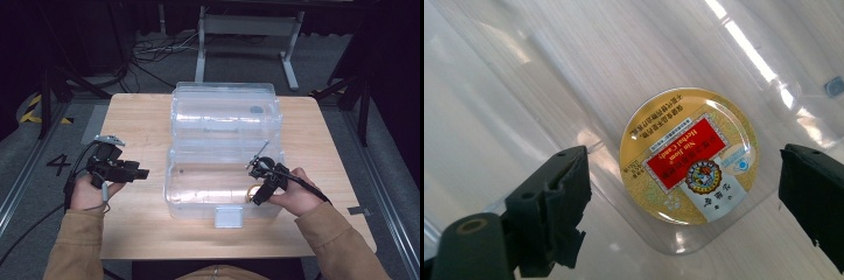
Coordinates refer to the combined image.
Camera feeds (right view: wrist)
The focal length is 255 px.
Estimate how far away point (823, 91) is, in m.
0.149
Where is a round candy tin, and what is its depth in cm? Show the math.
Pixel: (688, 155)
Edge pixels: (620, 156), (757, 156)
Apparent size = 757 - 620 = 137 px
Real size ≈ 6.8 cm
Distance = focal length * real size / apparent size = 255 * 6.8 / 137 = 12.7 cm
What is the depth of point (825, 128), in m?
0.152
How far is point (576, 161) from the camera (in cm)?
8.3
